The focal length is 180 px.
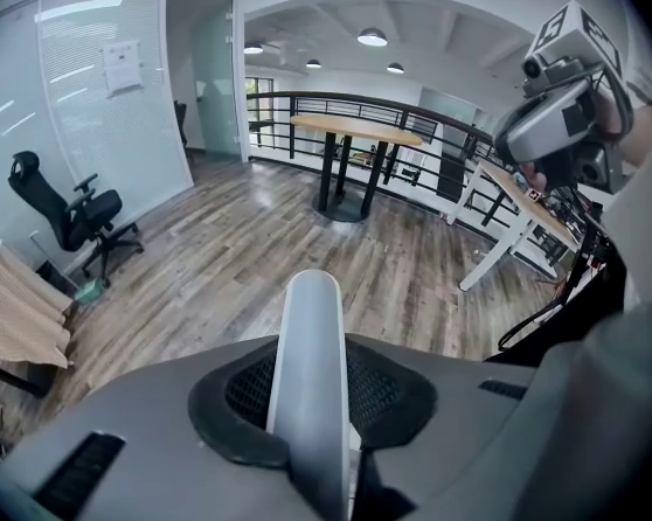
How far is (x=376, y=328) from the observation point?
910 mm

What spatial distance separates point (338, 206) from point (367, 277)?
80.3 centimetres

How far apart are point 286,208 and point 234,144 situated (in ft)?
5.306

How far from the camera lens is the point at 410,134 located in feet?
3.658

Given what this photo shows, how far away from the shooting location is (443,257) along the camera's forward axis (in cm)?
135.1

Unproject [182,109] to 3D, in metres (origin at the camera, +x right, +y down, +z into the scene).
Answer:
(-2.122, -2.284, 1.605)

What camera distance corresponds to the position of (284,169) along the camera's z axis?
2.099 meters

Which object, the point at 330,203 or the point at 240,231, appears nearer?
the point at 240,231

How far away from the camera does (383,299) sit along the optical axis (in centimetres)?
103.4

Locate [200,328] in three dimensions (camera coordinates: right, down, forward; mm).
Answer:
(-641, 368, 759)

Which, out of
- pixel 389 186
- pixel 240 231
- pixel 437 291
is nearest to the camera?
pixel 437 291

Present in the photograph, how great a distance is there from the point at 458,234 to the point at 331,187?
4.771ft

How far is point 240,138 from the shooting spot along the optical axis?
1.940m

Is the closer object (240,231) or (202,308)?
(202,308)

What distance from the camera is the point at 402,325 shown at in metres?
0.937

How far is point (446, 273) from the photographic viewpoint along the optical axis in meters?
1.234

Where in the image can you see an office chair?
(68,212)

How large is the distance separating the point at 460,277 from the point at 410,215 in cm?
78.3
